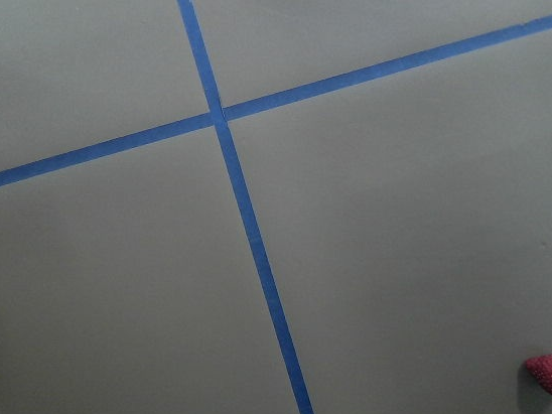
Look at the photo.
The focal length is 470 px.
Operator: What's the camera depth reading for the spot at (x=211, y=235)?
Robot: The camera is 34.2 centimetres from the spot at (x=211, y=235).
Operator: how far away is the spot at (x=422, y=71) from the camera in this shot
Robot: Somewhere near 34.0 centimetres.
Operator: Give me the depth of the spot at (x=85, y=394).
Robot: Close to 34.5 centimetres.
Operator: how far the spot at (x=33, y=196) from the spot at (x=422, y=71)
Robot: approx 29.6 centimetres
Operator: distance from camera to the spot at (x=229, y=52)?
Robot: 33.7 centimetres from the camera.
